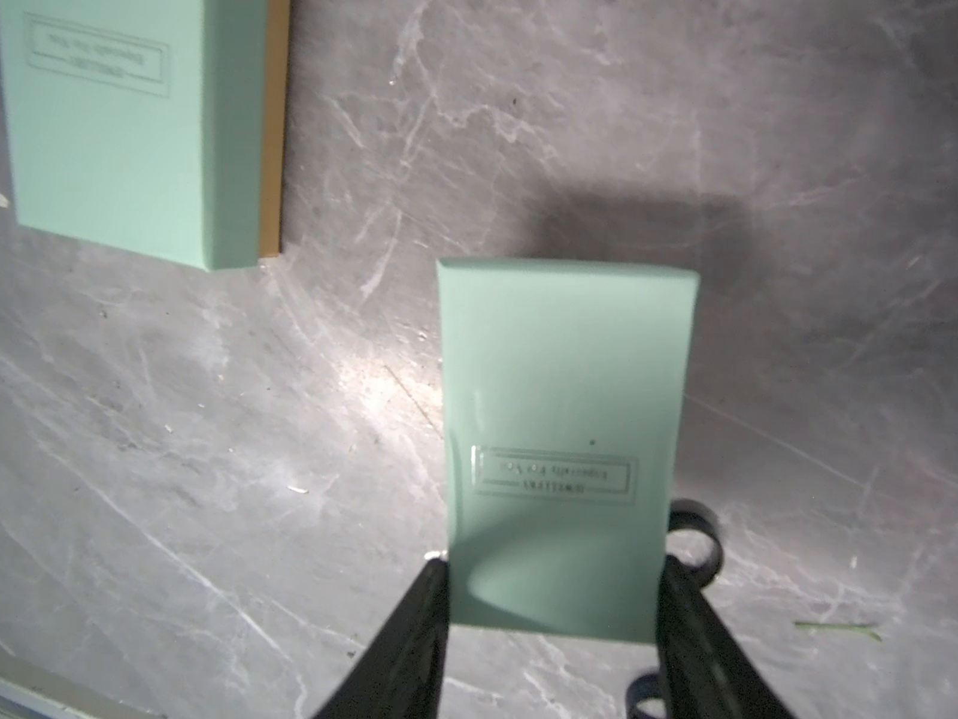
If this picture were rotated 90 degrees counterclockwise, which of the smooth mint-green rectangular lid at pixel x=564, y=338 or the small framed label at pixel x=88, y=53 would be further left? the small framed label
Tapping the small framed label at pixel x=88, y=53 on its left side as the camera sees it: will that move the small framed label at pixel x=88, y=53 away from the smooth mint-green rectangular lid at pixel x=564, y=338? no
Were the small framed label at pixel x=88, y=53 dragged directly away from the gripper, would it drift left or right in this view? left
